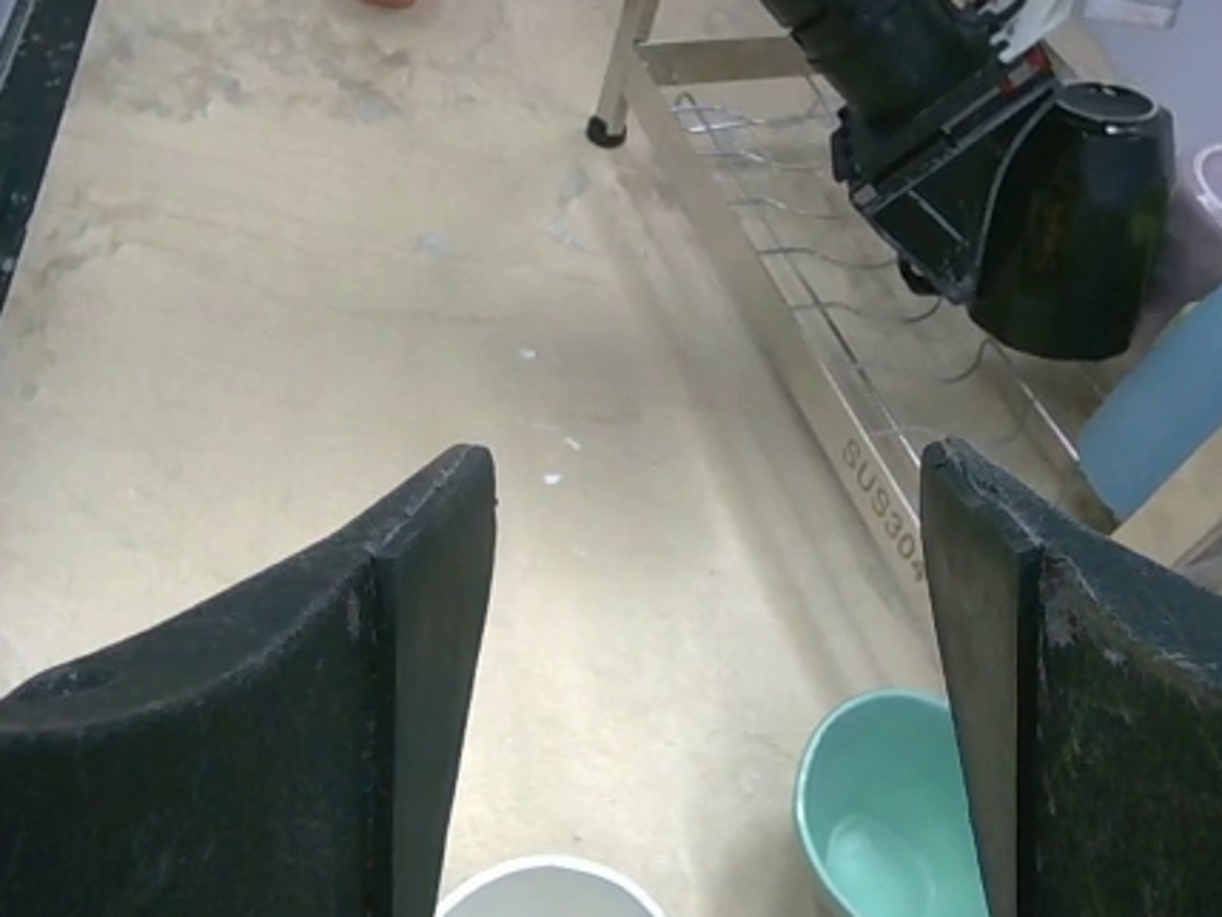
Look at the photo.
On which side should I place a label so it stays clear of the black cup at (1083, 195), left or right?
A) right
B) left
B
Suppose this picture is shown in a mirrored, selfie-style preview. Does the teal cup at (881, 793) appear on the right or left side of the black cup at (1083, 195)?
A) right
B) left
A
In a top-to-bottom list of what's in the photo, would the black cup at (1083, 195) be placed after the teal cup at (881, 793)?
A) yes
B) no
B
